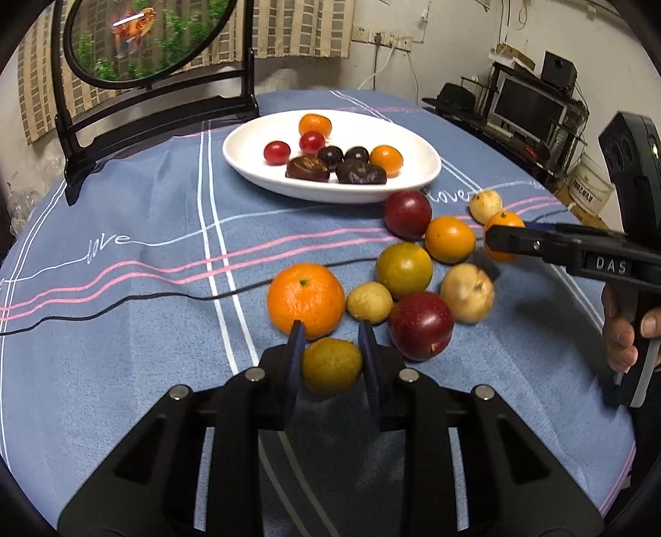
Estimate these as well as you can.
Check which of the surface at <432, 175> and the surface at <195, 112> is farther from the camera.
My answer is the surface at <195, 112>.
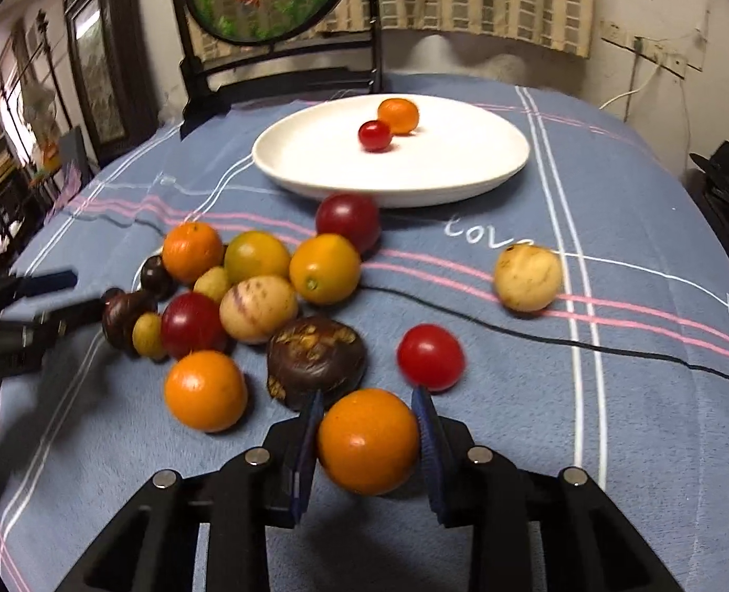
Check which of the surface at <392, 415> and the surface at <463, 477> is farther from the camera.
My answer is the surface at <392, 415>.
